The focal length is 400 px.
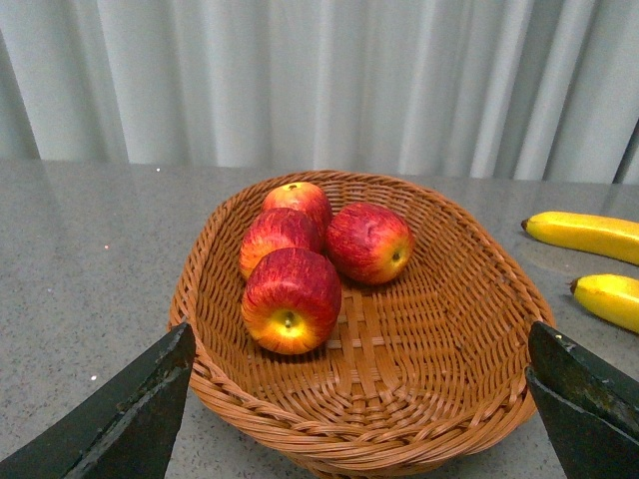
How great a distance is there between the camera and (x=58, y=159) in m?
0.669

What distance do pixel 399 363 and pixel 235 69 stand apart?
50.3 centimetres

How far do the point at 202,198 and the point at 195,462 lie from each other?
0.382m

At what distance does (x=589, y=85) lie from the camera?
0.597 m

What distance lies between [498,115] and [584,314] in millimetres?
369

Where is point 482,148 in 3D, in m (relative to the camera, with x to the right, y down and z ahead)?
(0.264, -0.157, 0.640)

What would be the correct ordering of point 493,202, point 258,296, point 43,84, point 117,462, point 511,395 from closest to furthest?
point 117,462, point 511,395, point 258,296, point 493,202, point 43,84

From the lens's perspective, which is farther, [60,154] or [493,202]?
[60,154]

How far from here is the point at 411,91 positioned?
603 mm

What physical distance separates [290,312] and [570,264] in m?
0.336

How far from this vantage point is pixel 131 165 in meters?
0.648

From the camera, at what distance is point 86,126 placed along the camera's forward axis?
66.4cm

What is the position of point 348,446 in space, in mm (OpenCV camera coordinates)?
(12, 81, 159)

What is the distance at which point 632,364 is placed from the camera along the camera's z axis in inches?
11.85

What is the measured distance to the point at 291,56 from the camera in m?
0.602

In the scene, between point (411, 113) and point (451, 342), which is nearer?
point (451, 342)

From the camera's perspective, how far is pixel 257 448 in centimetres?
23.0

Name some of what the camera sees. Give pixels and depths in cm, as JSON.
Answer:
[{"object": "brown wicker basket", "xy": [439, 398], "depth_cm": 24.7}]
